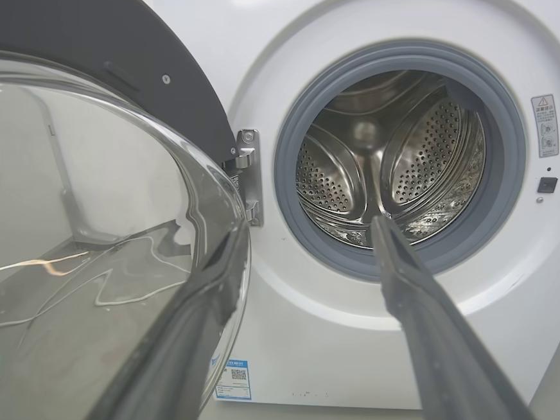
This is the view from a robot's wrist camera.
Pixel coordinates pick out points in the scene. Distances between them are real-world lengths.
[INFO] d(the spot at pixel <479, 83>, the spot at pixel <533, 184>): 16.6 cm
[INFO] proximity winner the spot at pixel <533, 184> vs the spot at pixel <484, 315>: the spot at pixel <533, 184>
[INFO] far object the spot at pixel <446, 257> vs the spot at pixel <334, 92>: the spot at pixel <446, 257>
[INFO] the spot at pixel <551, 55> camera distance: 32.6 cm
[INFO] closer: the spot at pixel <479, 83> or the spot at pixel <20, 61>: the spot at pixel <20, 61>
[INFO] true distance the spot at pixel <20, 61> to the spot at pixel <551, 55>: 49.9 cm
